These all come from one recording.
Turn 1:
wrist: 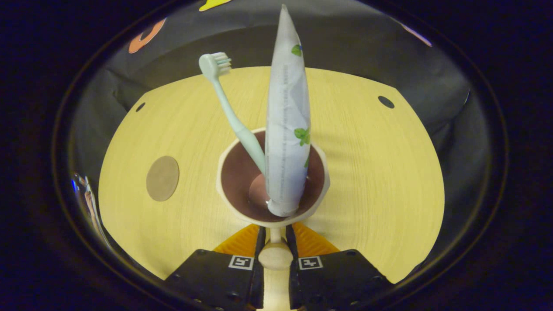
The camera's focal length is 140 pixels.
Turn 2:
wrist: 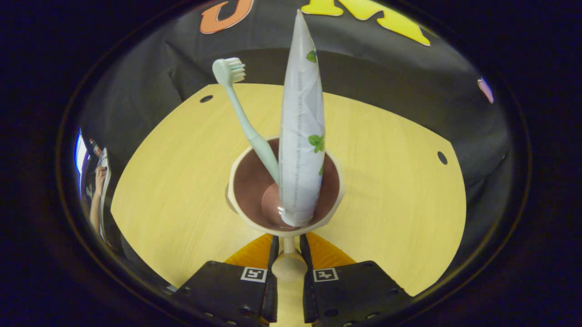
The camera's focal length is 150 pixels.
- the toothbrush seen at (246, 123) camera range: 3.5 in
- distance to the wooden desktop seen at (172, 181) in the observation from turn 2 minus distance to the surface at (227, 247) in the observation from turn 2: 1.8 in
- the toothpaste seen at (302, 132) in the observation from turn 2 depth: 2.7 in
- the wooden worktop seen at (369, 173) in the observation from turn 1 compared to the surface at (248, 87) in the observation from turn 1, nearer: The wooden worktop seen at (369, 173) in the observation from turn 1
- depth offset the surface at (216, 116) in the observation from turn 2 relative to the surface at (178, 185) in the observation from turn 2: 3.6 in
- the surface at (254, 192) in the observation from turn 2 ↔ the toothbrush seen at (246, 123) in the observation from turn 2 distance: 2.7 in
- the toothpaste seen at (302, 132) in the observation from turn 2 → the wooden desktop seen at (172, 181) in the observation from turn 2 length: 10.5 in
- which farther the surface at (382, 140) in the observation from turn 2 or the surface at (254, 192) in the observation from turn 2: The surface at (382, 140) in the observation from turn 2
